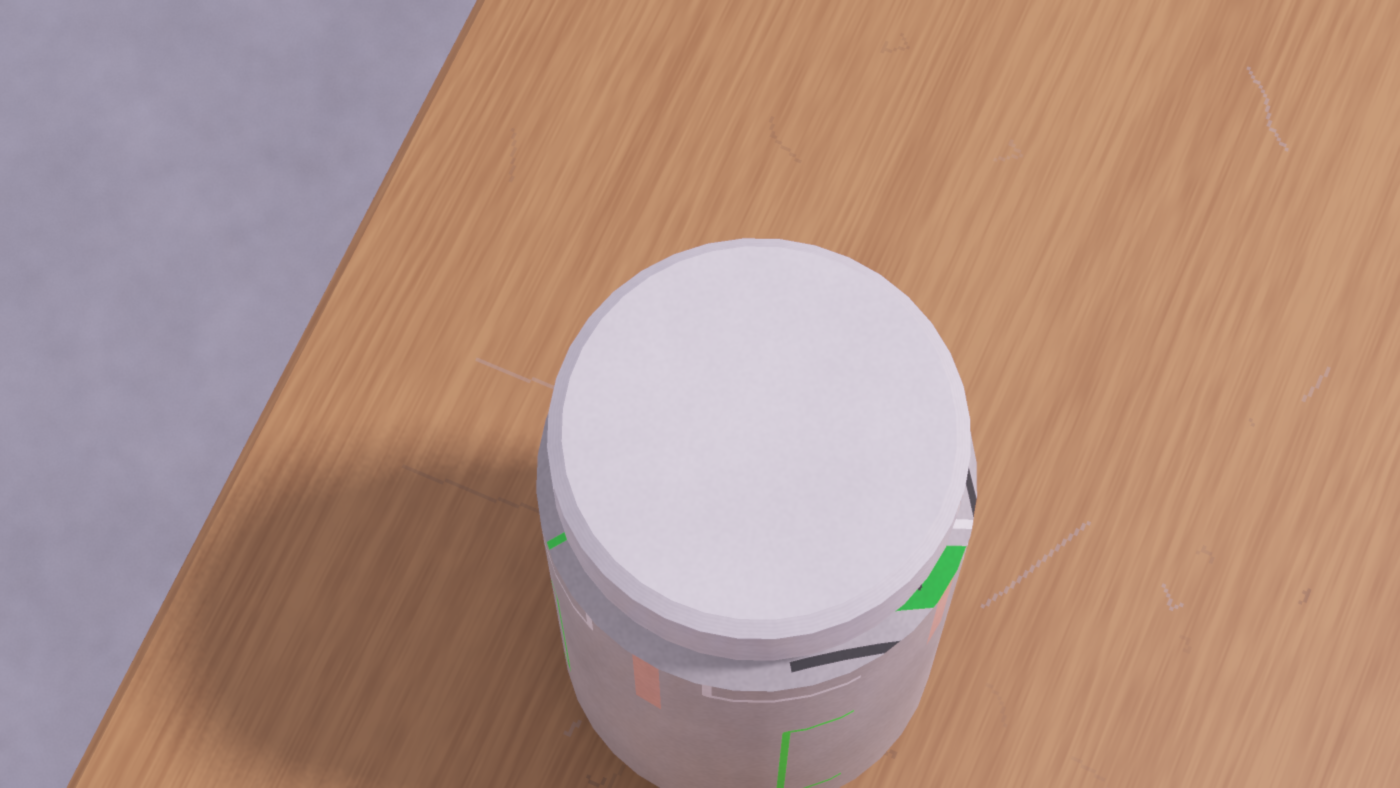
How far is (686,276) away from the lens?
38.2 centimetres

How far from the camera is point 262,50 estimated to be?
1.408 meters

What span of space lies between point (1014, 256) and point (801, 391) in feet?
0.421

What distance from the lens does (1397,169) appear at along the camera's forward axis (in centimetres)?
50.2

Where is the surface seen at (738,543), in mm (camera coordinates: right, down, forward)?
(5, 19, 370)

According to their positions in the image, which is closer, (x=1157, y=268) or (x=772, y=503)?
(x=772, y=503)

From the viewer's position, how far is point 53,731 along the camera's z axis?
1293 millimetres

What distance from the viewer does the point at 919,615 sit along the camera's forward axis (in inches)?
15.22

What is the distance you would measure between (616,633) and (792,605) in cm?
3.0

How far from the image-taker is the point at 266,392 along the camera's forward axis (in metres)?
1.347

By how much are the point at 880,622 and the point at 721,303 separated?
47 mm

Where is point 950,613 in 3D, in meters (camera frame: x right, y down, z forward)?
(0.041, 0.036, 0.475)

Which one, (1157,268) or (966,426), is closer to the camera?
(966,426)

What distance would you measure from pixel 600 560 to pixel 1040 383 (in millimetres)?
139

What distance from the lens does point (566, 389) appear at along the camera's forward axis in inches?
14.85

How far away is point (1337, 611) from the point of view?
475 mm

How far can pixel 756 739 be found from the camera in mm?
411

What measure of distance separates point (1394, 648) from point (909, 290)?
0.101m

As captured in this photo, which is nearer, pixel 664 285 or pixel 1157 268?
pixel 664 285

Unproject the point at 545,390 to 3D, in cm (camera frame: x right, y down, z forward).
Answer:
(-2.6, -0.1, 48.8)

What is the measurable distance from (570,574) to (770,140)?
138 millimetres
